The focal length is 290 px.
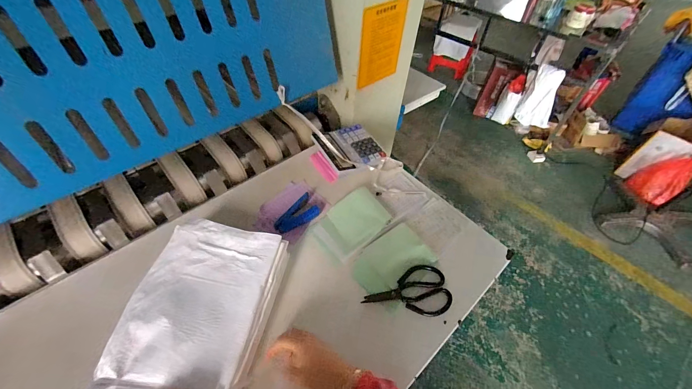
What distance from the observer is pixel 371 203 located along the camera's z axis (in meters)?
0.670

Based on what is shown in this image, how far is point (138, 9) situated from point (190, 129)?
20.3cm

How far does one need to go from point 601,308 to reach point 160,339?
185.8cm

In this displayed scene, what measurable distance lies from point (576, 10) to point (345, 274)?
2275mm

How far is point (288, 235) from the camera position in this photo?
0.652m

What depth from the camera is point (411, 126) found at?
92.66 inches

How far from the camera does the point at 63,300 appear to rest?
54.4 centimetres

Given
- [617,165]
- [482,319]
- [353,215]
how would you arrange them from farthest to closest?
1. [617,165]
2. [482,319]
3. [353,215]

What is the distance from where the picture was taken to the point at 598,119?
2.109m

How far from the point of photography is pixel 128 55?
0.480 metres

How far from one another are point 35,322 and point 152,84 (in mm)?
467

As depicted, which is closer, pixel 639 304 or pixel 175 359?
pixel 175 359

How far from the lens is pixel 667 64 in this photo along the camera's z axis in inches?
73.18

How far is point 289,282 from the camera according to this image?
58.5 cm

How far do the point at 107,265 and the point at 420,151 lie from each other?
1.931 metres

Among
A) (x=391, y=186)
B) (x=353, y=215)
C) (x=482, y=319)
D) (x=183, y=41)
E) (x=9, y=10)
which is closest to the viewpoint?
(x=9, y=10)

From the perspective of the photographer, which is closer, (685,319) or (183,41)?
(183,41)

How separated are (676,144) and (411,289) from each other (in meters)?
2.231

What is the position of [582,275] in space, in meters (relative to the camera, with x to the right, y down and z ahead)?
(1.244, 0.424, 1.543)

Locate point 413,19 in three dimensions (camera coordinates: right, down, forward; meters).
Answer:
(0.183, -0.473, 0.794)

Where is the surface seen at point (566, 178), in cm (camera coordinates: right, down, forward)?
(150.9, -11.3, 200.9)

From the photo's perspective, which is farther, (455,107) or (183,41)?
(455,107)

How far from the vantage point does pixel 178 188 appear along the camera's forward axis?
680mm
